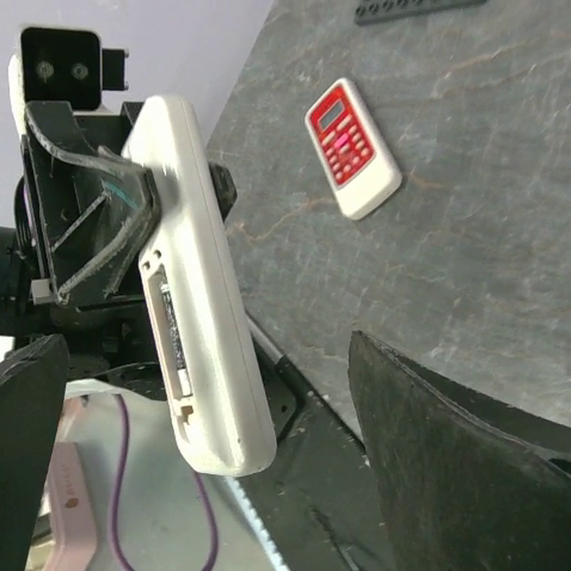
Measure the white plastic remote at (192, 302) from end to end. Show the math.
Physical size: about 12.9 cm
Opposite edges: (145, 103), (234, 475)
Size in the image = sqrt((234 - 145)^2 + (475 - 103)^2) = 382 px
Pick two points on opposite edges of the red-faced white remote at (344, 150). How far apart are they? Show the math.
Physical size: about 5.5 cm
Opposite edges: (322, 162), (380, 133)
Size in the image = sqrt((380 - 322)^2 + (162 - 133)^2) = 65 px
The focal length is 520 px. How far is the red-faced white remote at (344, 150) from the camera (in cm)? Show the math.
Depth = focal length * physical size / size in the image = 520 * 5.5 / 65 = 44.0 cm
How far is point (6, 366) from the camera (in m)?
0.12
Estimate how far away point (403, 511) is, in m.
0.11
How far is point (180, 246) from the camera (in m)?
0.17
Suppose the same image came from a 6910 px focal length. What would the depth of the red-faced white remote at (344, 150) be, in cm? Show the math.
Depth = focal length * physical size / size in the image = 6910 * 5.5 / 65 = 584.7 cm
